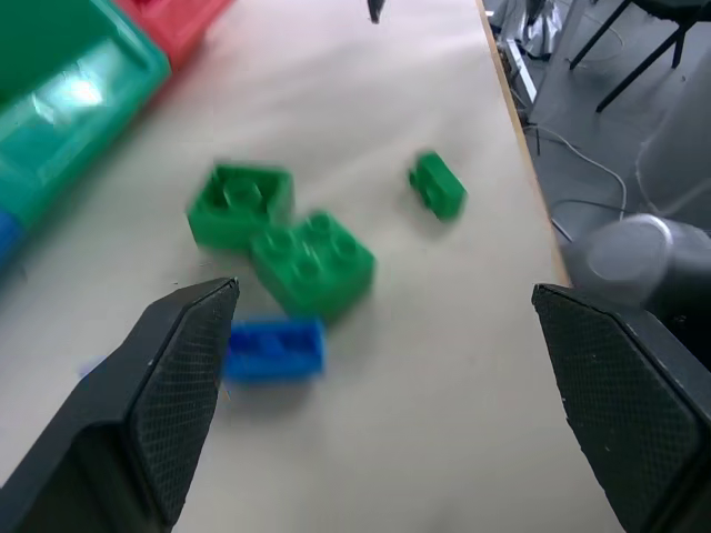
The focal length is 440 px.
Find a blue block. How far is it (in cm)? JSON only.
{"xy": [274, 349], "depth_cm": 13.6}
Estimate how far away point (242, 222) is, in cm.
16.3
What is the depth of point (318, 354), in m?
0.134
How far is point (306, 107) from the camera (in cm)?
24.9
